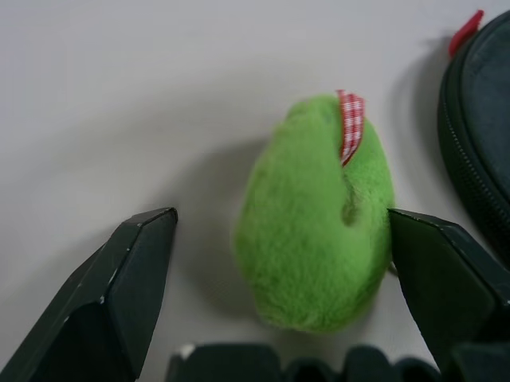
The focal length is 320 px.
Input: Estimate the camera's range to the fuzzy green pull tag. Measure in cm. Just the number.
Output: 7.2
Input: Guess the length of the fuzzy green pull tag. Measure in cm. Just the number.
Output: 6.7
